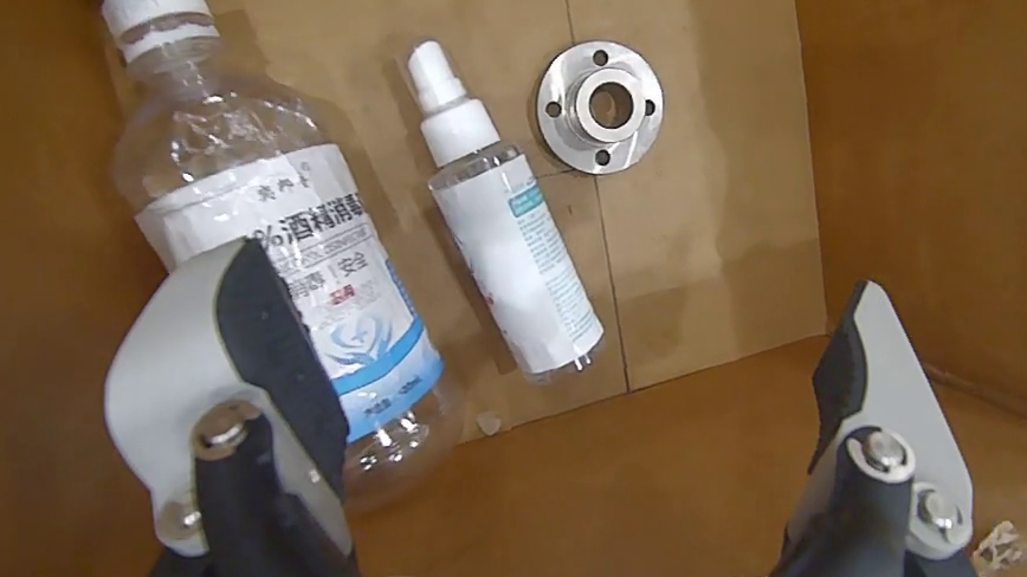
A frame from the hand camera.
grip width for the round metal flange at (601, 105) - 5.7 centimeters
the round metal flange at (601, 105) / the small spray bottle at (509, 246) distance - 8.3 centimeters
